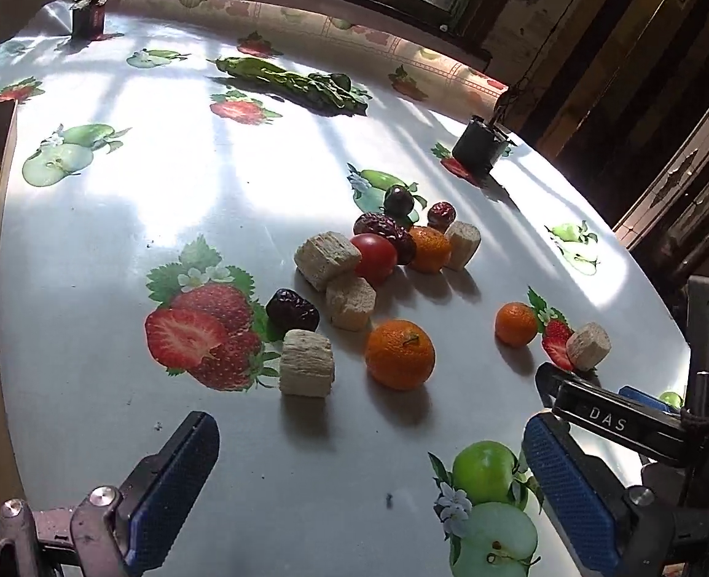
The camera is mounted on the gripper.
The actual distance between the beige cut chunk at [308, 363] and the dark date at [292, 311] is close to 0.036 m.
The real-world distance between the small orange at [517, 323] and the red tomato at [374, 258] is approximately 0.105 m.
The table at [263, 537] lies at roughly 0.119 m from the camera.
